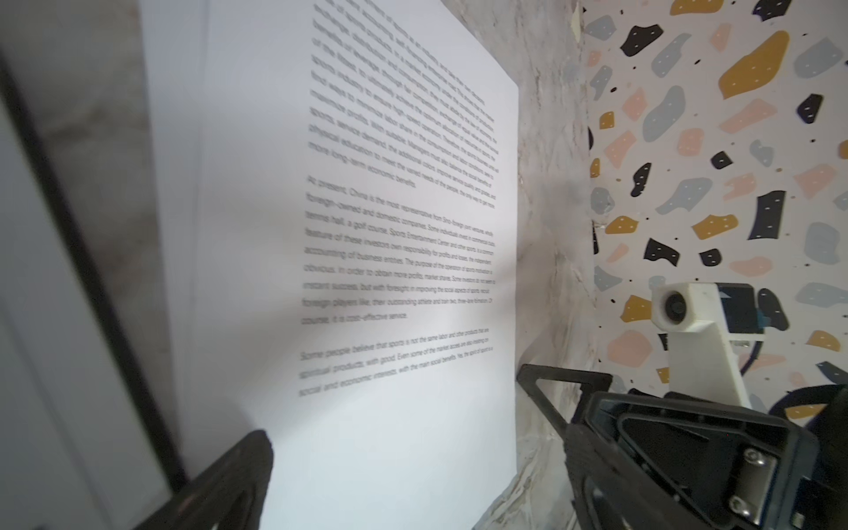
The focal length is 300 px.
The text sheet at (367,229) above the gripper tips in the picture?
yes
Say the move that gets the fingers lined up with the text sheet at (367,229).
21mm left, 46mm up
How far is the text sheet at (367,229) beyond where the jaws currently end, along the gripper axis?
68mm
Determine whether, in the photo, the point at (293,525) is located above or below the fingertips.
below
